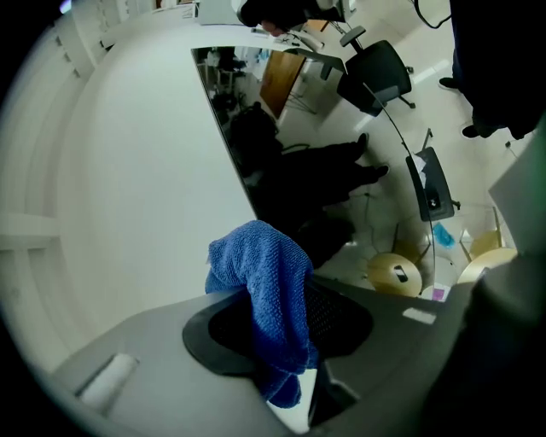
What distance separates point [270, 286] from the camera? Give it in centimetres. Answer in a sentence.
The distance between the lens and point [270, 286] is 7.0 centimetres.
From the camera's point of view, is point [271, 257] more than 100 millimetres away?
no
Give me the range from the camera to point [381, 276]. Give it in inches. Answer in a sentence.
From the viewpoint of this photo, point [381, 276] is 37.5 inches away.
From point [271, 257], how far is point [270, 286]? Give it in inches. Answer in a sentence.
Between point [271, 257] and point [270, 286], the distance is 0.7 inches.
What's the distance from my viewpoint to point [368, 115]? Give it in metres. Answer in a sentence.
Point [368, 115] appears at a camera distance of 1.028 metres.
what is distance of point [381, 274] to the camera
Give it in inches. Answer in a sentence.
The range from the camera to point [381, 274] is 37.3 inches.
